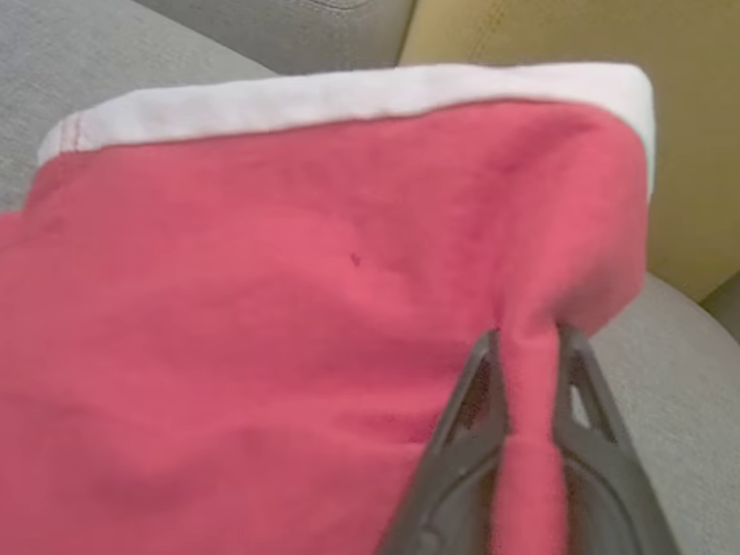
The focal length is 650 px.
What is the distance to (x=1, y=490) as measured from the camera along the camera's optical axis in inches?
4.68

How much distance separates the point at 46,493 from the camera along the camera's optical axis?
0.117m

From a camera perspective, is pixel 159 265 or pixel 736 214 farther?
pixel 736 214

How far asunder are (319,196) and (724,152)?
0.356m

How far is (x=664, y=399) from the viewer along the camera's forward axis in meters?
0.288

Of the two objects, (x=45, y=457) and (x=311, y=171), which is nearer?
(x=45, y=457)

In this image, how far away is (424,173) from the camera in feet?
0.412

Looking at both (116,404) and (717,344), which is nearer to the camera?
(116,404)

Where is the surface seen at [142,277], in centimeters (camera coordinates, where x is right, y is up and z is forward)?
(-4.3, 0.0, 13.8)

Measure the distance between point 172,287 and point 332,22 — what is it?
38.6 centimetres

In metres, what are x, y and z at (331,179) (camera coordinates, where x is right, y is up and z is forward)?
(-0.007, 0.020, 0.138)

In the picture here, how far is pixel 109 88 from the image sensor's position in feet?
0.860

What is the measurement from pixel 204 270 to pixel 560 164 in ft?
0.234

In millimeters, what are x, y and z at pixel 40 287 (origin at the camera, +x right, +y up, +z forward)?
(-63, -2, 144)

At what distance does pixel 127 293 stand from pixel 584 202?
88 millimetres

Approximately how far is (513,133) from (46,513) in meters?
0.100

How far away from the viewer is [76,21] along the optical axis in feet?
0.929

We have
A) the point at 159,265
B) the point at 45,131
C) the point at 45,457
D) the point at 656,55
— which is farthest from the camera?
the point at 656,55

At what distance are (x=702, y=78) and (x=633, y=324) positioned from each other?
16.2 centimetres

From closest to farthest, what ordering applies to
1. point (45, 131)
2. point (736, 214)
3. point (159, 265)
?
point (159, 265)
point (45, 131)
point (736, 214)

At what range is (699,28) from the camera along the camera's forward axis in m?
0.341

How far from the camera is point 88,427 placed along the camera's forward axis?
0.121 metres

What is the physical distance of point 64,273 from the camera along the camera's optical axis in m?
0.146
